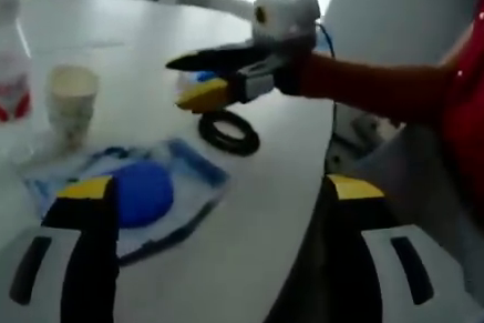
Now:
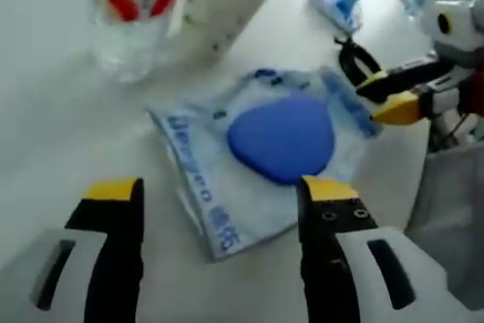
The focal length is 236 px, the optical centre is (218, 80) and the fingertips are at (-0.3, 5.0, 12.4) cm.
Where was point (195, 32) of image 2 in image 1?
[55, 126]
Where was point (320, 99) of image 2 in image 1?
[163, 163]
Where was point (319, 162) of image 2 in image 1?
[155, 210]
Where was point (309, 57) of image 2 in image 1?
[163, 131]
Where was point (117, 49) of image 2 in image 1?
[5, 141]
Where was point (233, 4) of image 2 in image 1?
[68, 104]
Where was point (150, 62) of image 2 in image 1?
[29, 149]
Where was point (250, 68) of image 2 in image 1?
[102, 147]
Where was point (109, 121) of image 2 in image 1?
[5, 189]
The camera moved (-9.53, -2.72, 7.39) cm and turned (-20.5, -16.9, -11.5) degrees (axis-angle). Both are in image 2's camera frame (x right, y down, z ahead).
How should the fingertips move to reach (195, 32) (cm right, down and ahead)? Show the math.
Match in image 1: (55, 126)
Lens distortion: too large to triangulate
Depth: about 18.9 cm
Right of the camera = (x - centre x) * depth / focal length = (195 - 218) * 18.9 / 236 = -1.8 cm
Down from the camera = (y - centre y) * depth / focal length = (32 - 80) * 18.9 / 236 = -3.8 cm
From the fingertips = (right, down, depth) - fingertips = (-1.8, -3.8, 18.9) - (-0.3, 5.0, 12.4) = (-1.5, -8.8, 6.5) cm
Is that point where the fingertips would close? no
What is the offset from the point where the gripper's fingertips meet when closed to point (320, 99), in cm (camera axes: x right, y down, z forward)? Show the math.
Match in image 1: (163, 163)
Lens distortion: too large to triangulate
Depth: about 22.5 cm
Right of the camera: about 10.4 cm
Down from the camera: about 1.9 cm
From the fingertips = (right, down, depth) - fingertips = (10.4, 1.9, 22.5) - (-0.3, 5.0, 12.4) = (10.7, -3.1, 10.1) cm
Is that point where the fingertips would close? no
